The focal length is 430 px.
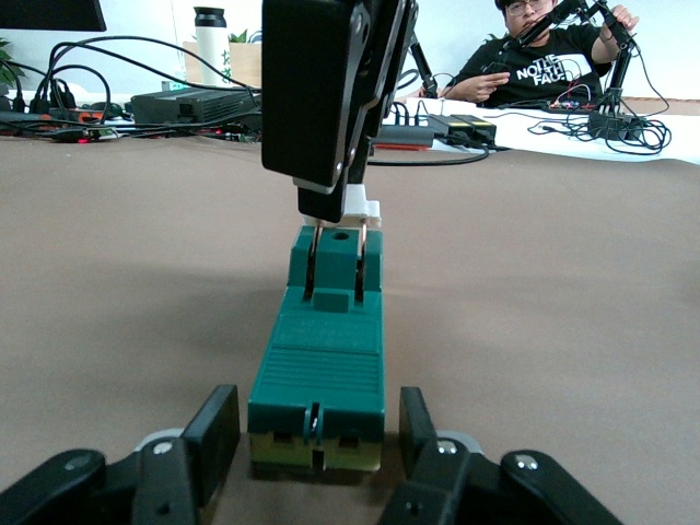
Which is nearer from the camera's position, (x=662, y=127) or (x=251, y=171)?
(x=251, y=171)

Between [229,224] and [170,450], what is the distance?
247 mm

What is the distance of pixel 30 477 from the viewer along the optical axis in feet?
0.323

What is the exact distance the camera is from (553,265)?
11.32 inches

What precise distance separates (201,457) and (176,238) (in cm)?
22.5

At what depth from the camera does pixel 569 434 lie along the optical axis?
159 mm

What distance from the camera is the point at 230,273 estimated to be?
0.265 metres

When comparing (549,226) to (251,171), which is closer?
(549,226)

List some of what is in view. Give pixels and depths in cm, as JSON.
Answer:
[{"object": "load switch", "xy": [322, 366], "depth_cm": 14.6}]

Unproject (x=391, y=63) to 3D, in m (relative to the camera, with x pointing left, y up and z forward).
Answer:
(-0.017, 0.093, 0.193)

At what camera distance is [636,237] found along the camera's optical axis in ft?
1.101

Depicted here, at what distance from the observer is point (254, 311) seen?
229 mm

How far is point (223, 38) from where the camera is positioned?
900 mm

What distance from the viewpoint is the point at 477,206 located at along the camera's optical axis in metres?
0.396

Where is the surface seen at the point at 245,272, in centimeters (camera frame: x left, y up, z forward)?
(6.8, -0.3, 26.7)

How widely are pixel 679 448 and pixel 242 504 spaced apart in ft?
0.512

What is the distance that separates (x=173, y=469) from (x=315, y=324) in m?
0.077

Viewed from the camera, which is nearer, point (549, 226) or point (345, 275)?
point (345, 275)
